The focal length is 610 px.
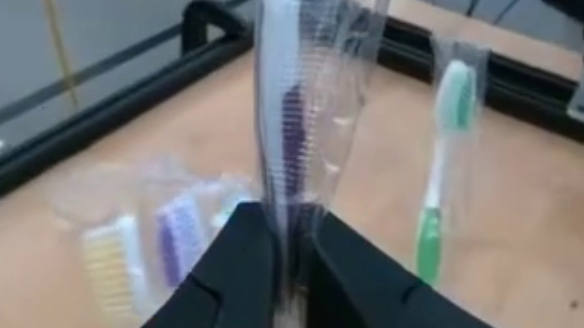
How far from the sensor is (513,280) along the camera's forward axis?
1.330 ft

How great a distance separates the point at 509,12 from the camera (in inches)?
112.77

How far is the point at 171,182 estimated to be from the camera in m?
0.432

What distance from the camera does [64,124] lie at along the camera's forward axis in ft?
1.435

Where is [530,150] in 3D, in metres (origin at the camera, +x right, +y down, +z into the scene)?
(0.192, -0.012, 0.518)

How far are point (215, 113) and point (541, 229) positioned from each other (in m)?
0.259

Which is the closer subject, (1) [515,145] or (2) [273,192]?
(2) [273,192]

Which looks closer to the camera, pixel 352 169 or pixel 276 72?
pixel 276 72

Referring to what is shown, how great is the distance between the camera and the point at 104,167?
1.424 feet

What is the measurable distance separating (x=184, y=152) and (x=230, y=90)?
0.317 feet

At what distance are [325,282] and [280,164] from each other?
23 millimetres

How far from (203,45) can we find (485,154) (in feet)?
0.871

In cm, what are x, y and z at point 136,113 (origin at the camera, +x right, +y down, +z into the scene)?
(-12.7, -4.1, 48.3)

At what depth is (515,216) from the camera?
453 millimetres

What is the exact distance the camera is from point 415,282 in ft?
0.257

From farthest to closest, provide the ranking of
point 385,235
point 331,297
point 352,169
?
point 352,169
point 385,235
point 331,297

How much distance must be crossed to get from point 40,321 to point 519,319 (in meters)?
0.276

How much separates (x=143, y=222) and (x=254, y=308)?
34.3 centimetres

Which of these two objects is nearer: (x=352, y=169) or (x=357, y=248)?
(x=357, y=248)

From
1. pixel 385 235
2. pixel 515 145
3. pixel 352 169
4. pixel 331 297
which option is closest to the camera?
pixel 331 297

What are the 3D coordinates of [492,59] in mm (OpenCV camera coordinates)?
(190, -102, 598)

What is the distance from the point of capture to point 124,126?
47.5 cm

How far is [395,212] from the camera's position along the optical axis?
439mm
